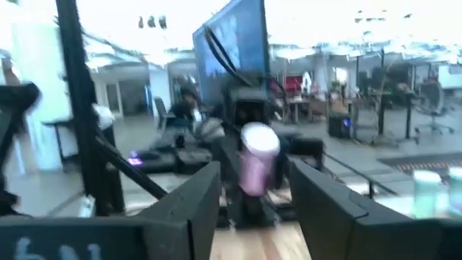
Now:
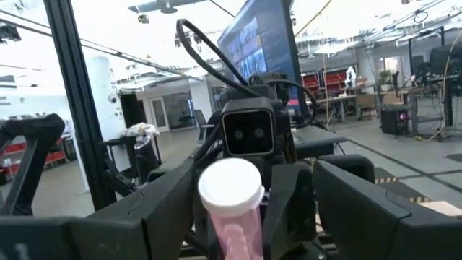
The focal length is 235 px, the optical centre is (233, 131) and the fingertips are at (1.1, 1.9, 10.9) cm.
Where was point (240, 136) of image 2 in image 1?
[244, 117]
